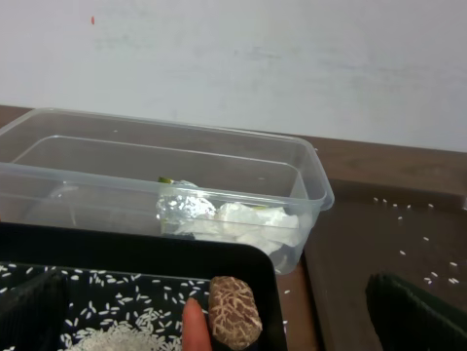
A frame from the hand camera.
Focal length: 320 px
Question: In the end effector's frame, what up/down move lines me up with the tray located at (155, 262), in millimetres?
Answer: 128 mm down

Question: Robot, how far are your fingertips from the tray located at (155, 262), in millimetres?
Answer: 210 mm

